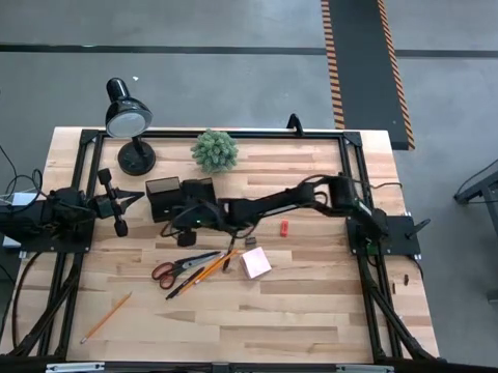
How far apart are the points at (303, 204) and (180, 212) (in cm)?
31.8
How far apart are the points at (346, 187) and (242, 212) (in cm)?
24.4
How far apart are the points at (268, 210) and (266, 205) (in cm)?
1.4
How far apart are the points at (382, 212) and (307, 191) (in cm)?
33.6
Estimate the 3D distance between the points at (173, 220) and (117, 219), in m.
0.164
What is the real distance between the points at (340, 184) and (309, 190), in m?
0.071
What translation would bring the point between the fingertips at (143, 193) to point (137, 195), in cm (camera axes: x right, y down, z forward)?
-1.6, 0.6, -0.7
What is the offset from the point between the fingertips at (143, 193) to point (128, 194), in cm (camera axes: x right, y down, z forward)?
-3.7, 0.2, -2.2
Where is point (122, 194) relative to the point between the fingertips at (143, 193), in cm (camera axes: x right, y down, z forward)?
-4.9, 0.2, -2.9
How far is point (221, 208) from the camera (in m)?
0.830
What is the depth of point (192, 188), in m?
0.913
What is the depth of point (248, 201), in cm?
80.9
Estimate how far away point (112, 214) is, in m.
0.826
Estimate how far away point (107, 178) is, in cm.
85.8
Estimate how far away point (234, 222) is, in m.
0.808
